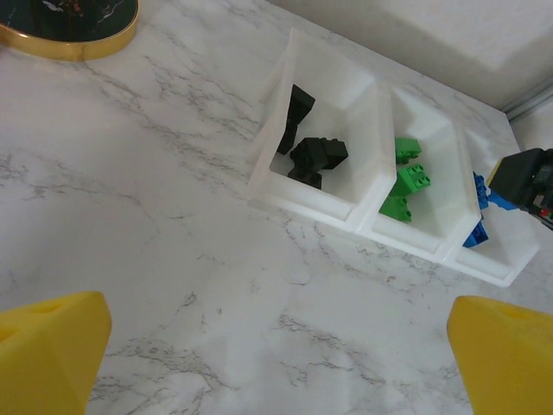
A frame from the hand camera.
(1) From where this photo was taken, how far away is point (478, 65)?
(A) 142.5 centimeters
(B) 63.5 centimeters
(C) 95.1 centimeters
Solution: (B)
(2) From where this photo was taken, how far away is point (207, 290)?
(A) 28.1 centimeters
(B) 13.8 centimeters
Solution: (A)
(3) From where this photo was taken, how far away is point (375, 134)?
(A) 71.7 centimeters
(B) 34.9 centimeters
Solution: (B)
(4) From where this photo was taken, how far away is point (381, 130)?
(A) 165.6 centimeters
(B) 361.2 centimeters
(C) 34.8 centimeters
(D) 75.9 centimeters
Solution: (C)
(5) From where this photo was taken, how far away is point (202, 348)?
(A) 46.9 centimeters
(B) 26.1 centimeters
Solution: (B)
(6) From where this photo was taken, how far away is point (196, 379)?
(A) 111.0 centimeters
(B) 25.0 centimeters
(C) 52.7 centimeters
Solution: (B)
